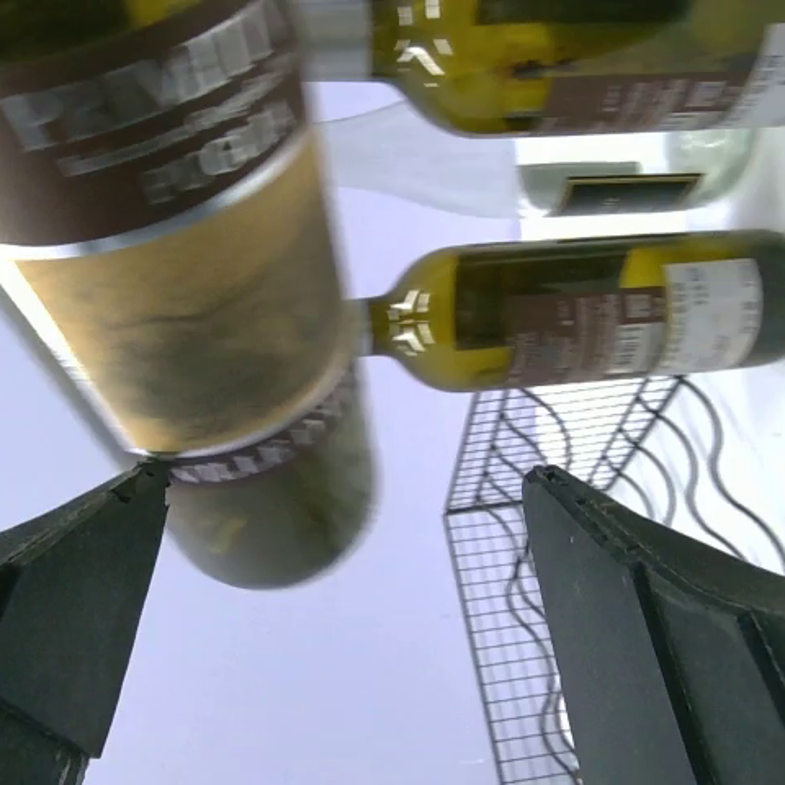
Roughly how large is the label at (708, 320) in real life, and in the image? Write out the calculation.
Real size: about 5.6 cm
Opposite edges: (708, 262), (708, 370)
Size in pixels = 370 - 262 = 108 px
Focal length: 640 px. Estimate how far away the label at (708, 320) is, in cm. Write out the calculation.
Depth = focal length * real size / size in pixels = 640 * 5.6 / 108 = 33.2 cm
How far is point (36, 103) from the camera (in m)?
0.085
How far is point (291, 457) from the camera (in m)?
0.154
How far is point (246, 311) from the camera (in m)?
0.119
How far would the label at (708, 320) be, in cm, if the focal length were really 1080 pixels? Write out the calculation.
Depth = focal length * real size / size in pixels = 1080 * 5.6 / 108 = 56.0 cm
